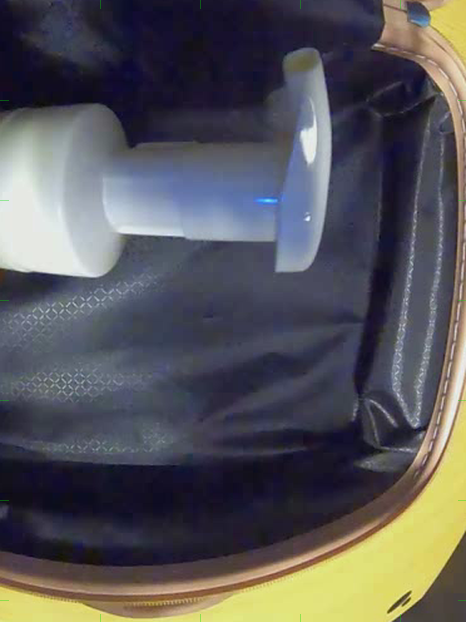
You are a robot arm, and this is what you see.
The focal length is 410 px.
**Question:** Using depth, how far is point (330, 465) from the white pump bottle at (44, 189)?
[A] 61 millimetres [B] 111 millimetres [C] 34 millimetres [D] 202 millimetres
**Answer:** [D]

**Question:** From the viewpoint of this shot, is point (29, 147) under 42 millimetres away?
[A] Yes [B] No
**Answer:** [B]

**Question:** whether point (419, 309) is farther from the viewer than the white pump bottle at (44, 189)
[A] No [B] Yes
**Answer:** [B]

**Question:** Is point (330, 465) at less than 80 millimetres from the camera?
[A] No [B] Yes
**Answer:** [A]

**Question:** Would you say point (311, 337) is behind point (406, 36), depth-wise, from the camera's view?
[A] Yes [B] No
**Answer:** [A]

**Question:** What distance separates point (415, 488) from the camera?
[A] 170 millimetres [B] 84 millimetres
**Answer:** [A]

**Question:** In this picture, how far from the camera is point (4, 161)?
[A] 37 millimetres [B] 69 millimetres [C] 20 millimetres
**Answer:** [B]

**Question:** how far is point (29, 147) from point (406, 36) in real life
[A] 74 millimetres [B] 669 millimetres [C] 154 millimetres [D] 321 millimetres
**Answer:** [C]

